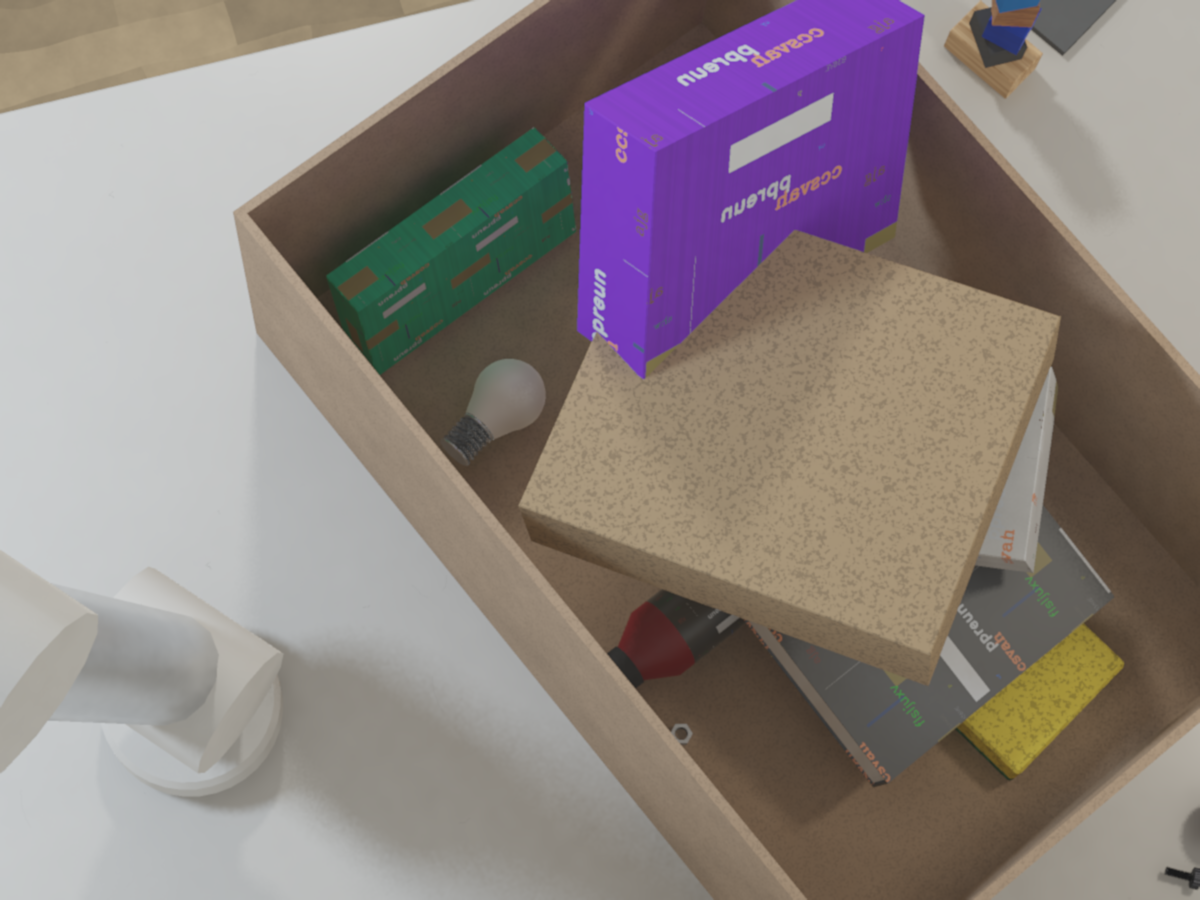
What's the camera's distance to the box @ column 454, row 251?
5.6 feet
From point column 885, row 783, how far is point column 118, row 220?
2.1 feet
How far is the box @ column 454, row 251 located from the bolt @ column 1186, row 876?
2.1 feet
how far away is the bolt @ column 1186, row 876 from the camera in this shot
5.6 feet
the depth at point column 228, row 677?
5.1 feet
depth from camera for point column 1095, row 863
5.6 feet
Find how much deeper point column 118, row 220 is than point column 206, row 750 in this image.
0.8 feet
